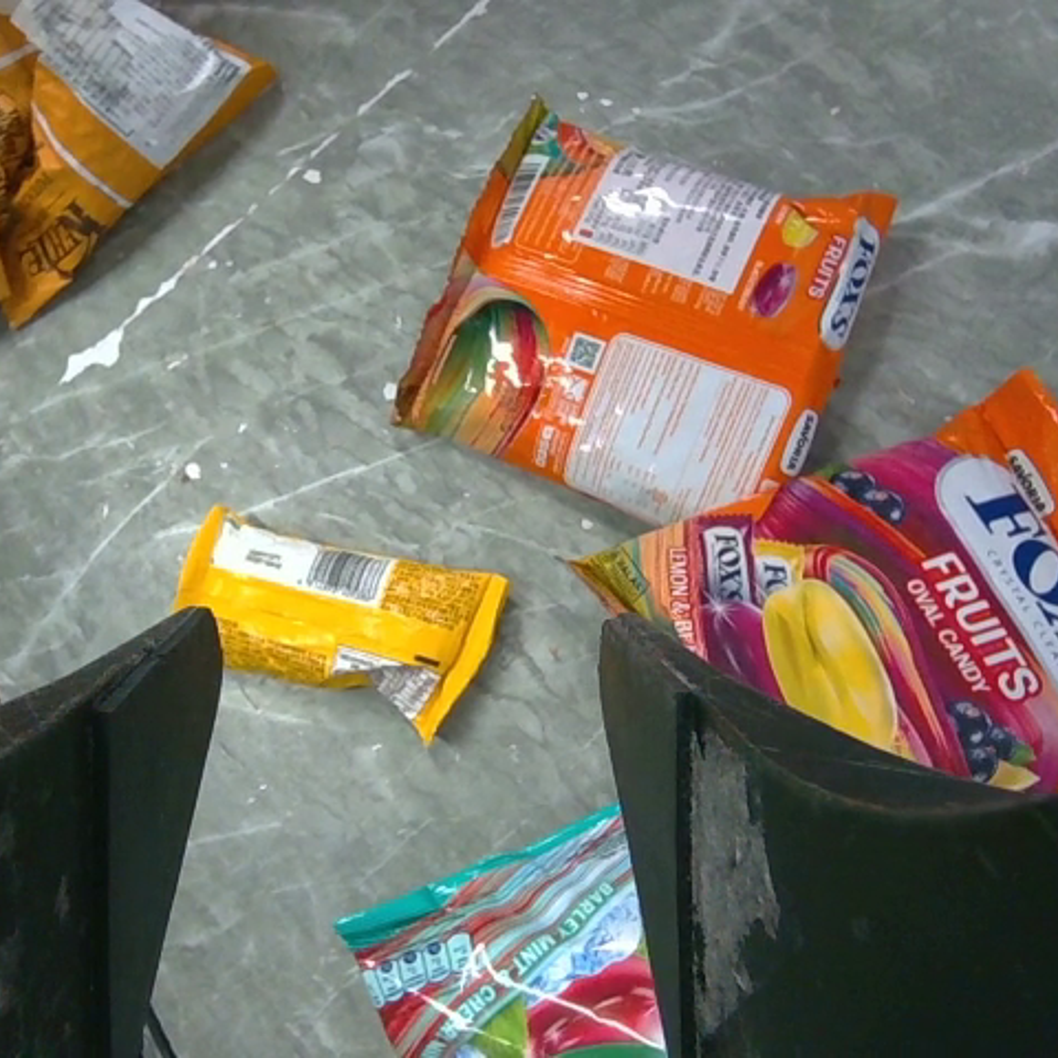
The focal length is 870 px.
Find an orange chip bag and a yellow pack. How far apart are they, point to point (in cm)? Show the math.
Orange chip bag: pixel (638, 329), depth ≈ 29.5 cm
Yellow pack: pixel (316, 616), depth ≈ 32.3 cm
Difference across the image ≈ 15.2 cm
Depth difference = 32.3 - 29.5 = 2.8 cm
Straight-line distance = √(difference across the image² + depth difference²) = √(15.2² + 2.8²) = 15.5 cm
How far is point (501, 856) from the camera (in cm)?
29.8
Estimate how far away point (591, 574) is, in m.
0.278
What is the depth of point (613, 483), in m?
0.304
